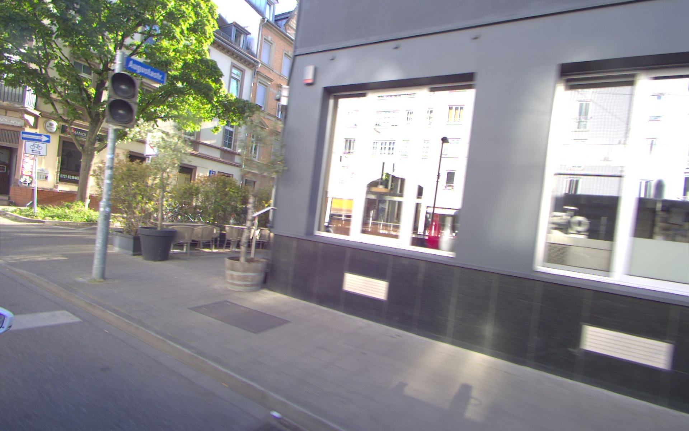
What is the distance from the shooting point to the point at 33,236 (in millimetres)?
9707

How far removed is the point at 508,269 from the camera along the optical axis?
4.18m

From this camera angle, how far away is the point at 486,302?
4219 millimetres

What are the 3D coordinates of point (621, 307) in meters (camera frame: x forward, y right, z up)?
(3.59, 2.79, -0.80)

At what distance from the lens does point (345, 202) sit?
6147mm

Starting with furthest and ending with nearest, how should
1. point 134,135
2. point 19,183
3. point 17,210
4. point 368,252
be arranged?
1. point 19,183
2. point 17,210
3. point 134,135
4. point 368,252

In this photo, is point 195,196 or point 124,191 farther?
point 195,196

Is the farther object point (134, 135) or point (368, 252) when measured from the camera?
point (134, 135)

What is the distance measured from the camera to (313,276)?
5.56m

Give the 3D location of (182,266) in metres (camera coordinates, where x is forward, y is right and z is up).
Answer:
(7.55, -3.49, -0.85)

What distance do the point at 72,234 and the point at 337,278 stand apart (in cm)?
1016

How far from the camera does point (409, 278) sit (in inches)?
187

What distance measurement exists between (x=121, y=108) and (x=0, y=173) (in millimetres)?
17185

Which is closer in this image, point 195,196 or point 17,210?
point 195,196

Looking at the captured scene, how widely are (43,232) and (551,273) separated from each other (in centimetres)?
1337

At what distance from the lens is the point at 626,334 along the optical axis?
11.7 ft

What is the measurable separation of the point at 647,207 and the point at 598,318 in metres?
5.27

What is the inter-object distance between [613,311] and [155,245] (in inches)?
315

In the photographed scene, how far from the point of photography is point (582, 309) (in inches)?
148

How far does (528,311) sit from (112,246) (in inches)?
382

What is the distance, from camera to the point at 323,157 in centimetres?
591

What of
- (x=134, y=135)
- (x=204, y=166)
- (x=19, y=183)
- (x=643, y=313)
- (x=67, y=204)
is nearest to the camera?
(x=643, y=313)

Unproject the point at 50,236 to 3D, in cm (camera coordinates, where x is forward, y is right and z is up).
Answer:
(1004, -839, -32)
